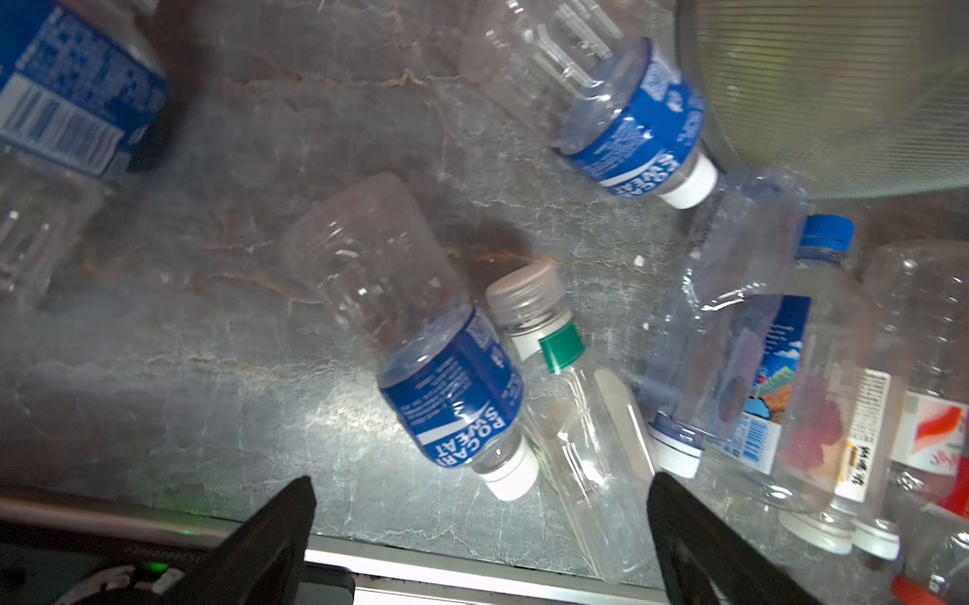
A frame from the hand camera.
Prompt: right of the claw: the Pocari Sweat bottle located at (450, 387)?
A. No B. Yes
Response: A. No

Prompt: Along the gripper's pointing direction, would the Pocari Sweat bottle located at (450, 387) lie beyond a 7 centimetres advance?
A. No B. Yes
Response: A. No

